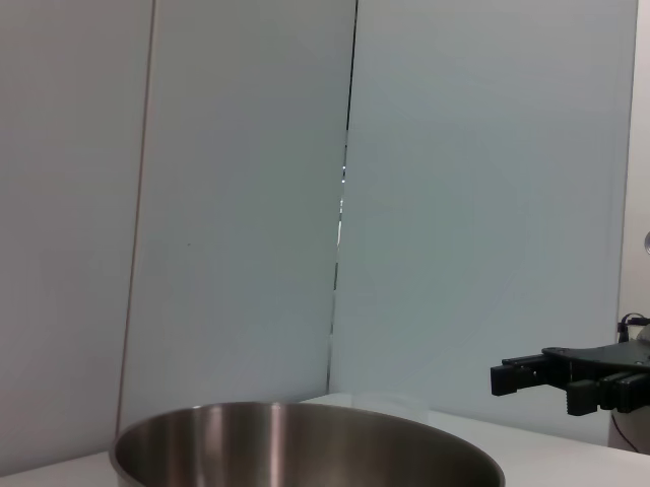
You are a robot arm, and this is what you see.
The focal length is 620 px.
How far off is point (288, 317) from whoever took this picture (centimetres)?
Roughly 85 cm.
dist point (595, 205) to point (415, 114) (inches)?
It comes to 11 in.
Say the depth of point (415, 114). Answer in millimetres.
I'd say 906 mm.
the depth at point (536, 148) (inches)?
That's 32 in.
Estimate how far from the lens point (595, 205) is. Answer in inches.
That's 31 in.
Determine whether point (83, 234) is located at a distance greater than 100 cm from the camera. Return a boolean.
false
